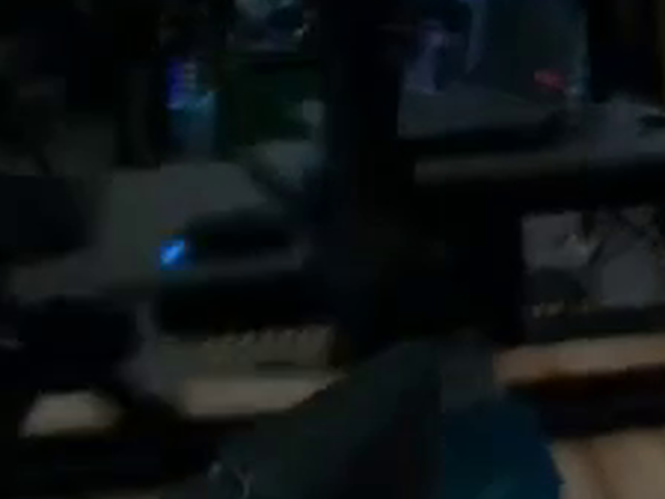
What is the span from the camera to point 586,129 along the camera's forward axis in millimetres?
1120

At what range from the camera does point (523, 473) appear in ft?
1.752

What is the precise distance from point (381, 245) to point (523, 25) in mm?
599

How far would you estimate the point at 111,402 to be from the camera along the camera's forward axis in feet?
2.267

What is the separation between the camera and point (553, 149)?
3.408 feet

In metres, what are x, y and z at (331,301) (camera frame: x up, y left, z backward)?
(-0.036, -0.002, -0.694)

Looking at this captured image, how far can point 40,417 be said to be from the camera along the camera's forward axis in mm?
797

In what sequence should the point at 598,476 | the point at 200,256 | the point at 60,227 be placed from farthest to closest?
the point at 200,256 → the point at 598,476 → the point at 60,227

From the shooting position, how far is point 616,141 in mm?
1068

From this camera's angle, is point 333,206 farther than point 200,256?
No

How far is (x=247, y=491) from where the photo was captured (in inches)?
2.90

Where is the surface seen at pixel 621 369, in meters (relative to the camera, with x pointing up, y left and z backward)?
(-0.102, -0.241, -0.783)

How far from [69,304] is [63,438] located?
1.122 feet

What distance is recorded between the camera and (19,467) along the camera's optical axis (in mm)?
724

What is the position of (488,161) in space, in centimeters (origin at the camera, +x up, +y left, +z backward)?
(9.3, -16.5, -101.1)

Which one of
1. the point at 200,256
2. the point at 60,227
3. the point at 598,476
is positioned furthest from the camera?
the point at 200,256

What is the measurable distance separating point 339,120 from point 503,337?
453mm

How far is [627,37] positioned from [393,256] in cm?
50.3

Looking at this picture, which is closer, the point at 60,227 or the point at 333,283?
the point at 60,227

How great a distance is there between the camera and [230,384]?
85.3 cm

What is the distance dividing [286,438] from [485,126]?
98.7 cm

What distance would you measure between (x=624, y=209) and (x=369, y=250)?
0.472m
